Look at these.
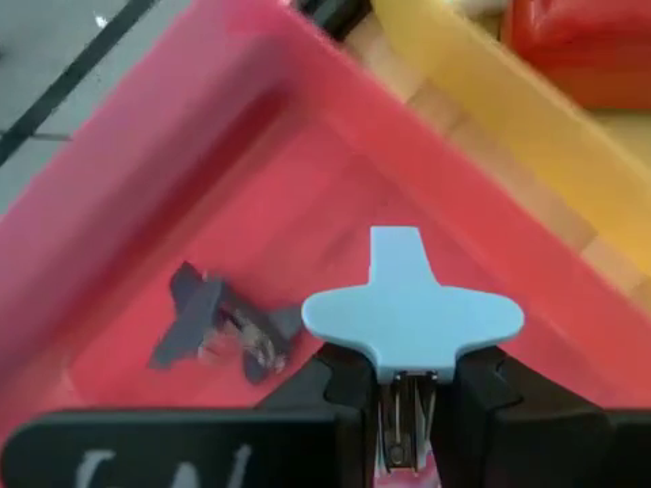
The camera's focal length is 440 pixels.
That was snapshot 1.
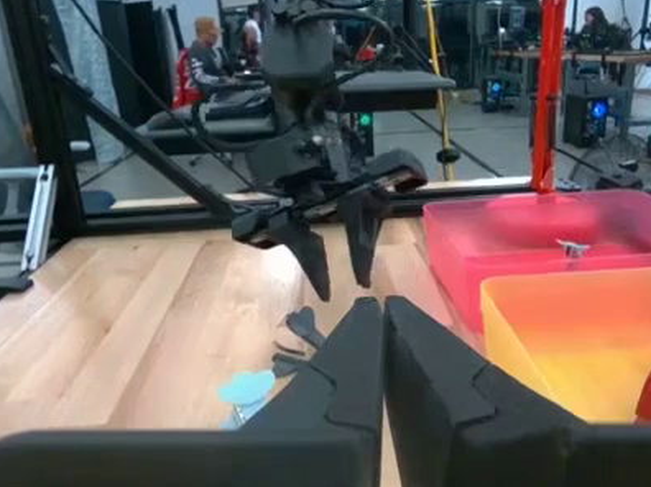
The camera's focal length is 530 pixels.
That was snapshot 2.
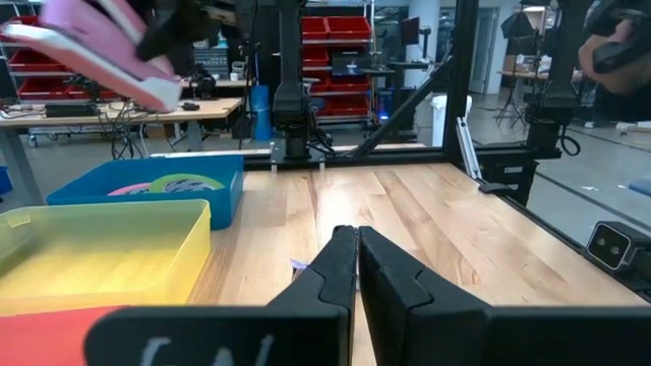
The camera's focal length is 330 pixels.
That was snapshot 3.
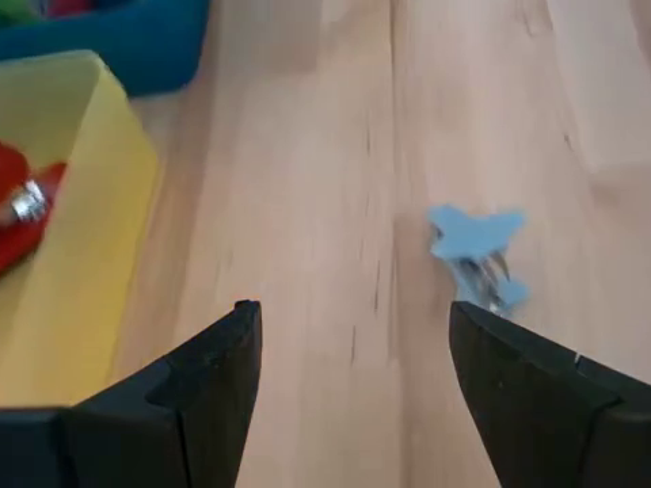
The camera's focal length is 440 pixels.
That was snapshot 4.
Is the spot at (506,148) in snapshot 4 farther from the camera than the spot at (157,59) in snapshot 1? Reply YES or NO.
YES.
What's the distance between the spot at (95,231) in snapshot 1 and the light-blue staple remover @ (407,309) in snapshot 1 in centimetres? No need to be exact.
13 centimeters.
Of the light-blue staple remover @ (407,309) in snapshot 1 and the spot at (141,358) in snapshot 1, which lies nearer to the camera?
The light-blue staple remover @ (407,309) in snapshot 1.
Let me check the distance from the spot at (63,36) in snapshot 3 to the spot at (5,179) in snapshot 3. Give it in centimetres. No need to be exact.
330 centimeters.
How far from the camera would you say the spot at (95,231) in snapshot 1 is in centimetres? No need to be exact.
17 centimeters.
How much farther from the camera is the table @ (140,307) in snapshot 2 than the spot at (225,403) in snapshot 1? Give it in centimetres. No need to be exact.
36 centimeters.
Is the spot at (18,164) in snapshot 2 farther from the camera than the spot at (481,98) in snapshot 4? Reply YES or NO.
YES.
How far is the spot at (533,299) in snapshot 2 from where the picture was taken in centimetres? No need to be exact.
42 centimeters.
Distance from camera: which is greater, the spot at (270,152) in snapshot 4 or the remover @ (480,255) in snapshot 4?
The spot at (270,152) in snapshot 4.
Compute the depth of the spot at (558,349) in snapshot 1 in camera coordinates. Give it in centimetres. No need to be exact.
15 centimeters.
